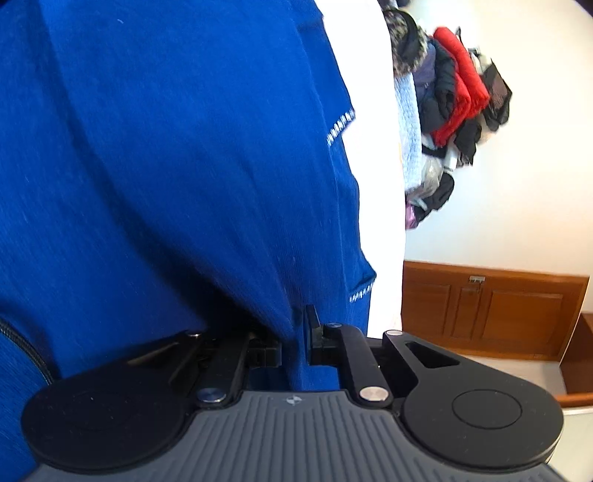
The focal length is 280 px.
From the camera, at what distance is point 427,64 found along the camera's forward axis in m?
1.028

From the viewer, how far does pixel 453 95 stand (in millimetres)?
1052

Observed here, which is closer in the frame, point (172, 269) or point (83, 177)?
point (83, 177)

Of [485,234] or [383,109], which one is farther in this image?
[485,234]

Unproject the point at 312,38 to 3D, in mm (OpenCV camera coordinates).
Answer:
(14, -143, 152)

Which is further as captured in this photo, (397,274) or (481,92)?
(481,92)

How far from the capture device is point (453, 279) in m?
2.005

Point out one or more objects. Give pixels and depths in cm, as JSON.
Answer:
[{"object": "small royal-blue knit garment", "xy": [177, 156], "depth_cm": 9.3}, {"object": "wooden cabinet", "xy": [489, 312], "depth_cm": 189.9}]

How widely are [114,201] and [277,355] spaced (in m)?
0.080

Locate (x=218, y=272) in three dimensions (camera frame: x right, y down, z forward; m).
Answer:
(-0.029, 0.010, 0.107)

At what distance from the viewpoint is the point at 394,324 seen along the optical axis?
21.47 inches

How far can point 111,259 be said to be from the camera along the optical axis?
0.263ft

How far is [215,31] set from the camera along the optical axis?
91mm

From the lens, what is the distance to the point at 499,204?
163.9cm

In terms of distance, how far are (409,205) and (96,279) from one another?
1913 mm

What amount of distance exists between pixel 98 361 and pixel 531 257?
97.44 inches

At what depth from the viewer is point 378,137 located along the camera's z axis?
1.050ft

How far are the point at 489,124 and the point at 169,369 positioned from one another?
1.871 m
